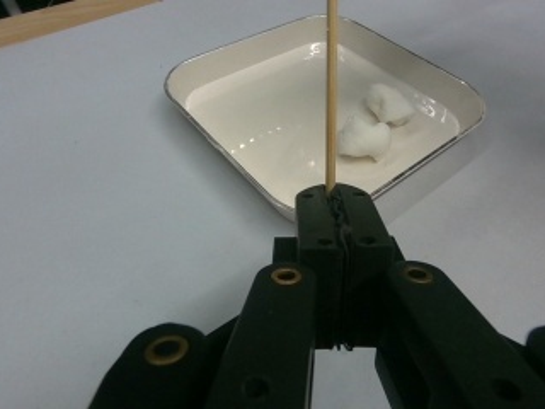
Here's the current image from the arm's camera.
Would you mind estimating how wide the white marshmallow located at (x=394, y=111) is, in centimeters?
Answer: 2.1 cm.
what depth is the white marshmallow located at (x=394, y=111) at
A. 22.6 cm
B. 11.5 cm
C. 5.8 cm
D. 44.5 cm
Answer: A.
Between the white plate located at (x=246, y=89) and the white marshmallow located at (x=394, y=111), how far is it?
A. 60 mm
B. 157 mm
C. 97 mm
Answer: C.
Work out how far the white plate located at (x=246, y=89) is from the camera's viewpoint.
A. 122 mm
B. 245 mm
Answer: B.
